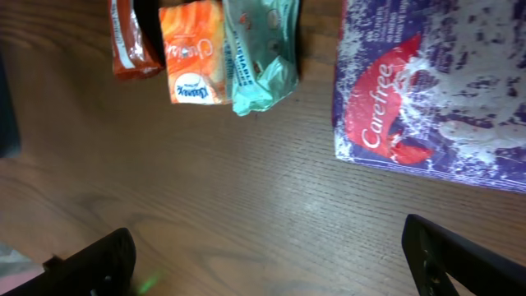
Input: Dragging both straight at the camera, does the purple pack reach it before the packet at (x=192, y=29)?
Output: Yes
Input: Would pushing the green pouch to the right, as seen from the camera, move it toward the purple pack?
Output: Yes
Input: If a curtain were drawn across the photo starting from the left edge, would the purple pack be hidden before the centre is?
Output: No
